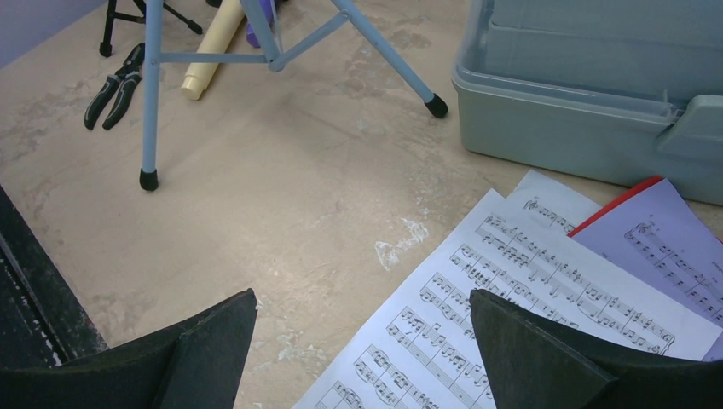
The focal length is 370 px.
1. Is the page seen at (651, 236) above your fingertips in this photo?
yes
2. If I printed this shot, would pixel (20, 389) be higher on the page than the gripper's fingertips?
no
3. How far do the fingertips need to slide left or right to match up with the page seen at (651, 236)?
right by 25.8 cm
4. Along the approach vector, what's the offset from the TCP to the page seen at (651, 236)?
13.9 cm
